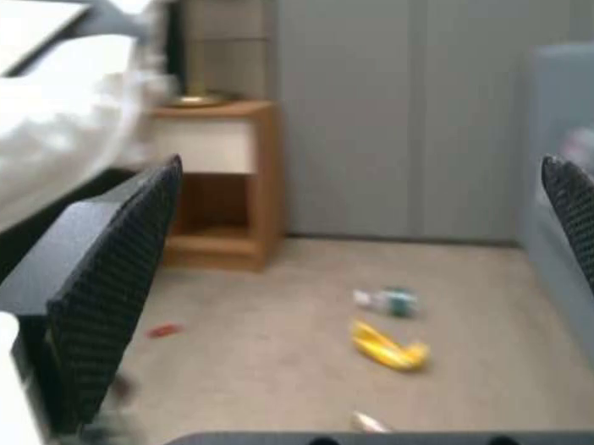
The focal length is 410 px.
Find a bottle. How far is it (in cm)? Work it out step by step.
Position in the image: (386, 300)
Endpoints: (354, 302), (416, 302)
Apparent size = 416 - 354 = 62 px
True size ~ 19.1 cm
Depth = focal length * true size / apparent size = 410 * 19.1 / 62 = 126.3 cm
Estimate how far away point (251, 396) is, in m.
0.942
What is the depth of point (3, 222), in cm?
89.7
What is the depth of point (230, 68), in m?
1.652
